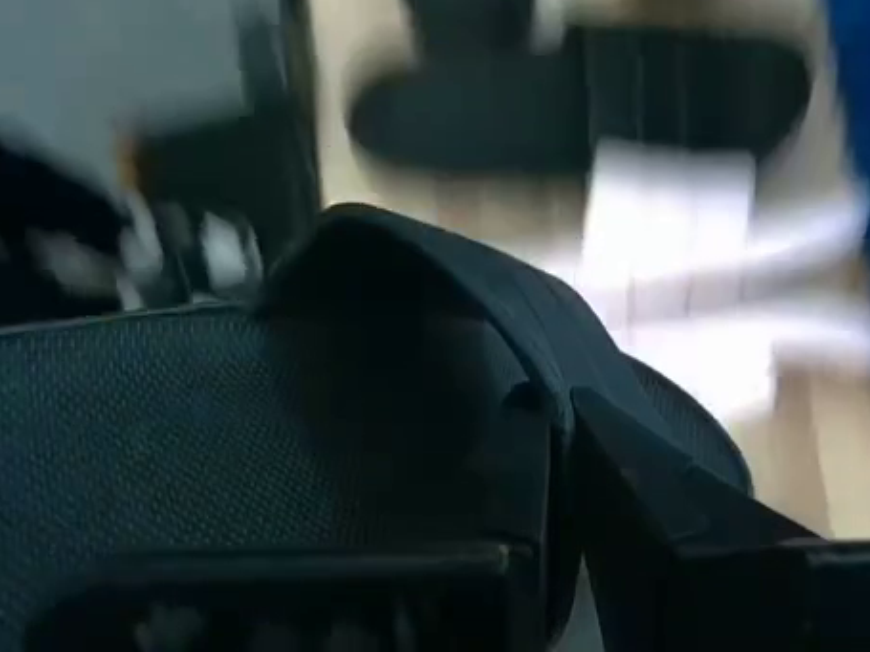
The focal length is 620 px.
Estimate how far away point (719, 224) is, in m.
0.288
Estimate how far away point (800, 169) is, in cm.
36.9
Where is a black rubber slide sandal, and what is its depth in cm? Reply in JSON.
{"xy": [687, 88], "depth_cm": 33.7}
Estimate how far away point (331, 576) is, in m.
0.034
